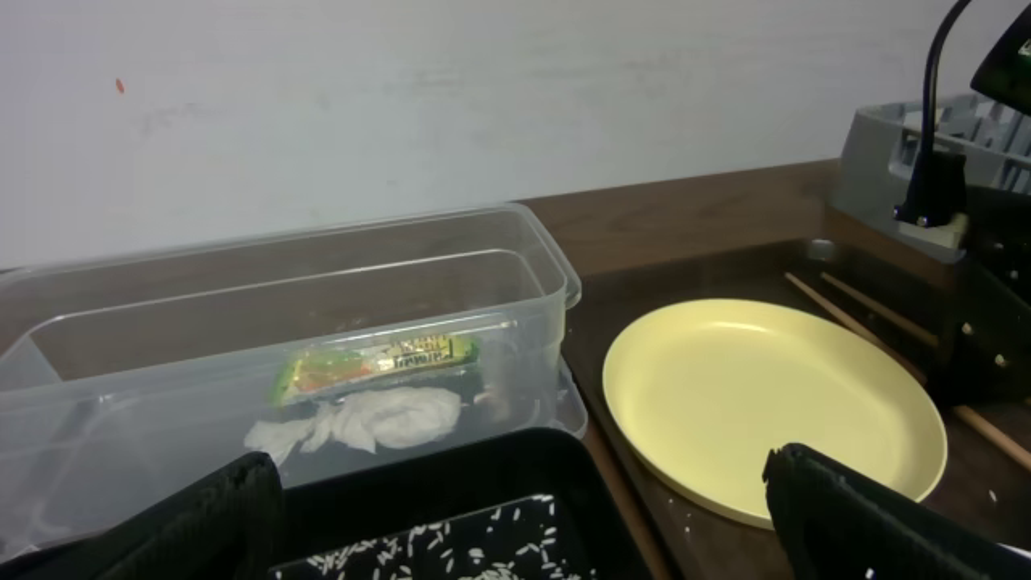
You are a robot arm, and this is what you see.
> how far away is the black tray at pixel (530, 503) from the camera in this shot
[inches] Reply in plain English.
It's roughly 10.6 inches from the lens.
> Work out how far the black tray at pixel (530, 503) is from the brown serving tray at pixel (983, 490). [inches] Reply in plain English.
It comes to 9.1 inches.
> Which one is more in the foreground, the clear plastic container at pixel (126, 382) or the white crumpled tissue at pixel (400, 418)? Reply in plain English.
The clear plastic container is closer to the camera.
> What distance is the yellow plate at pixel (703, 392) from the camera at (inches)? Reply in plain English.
It's roughly 13.1 inches from the lens.
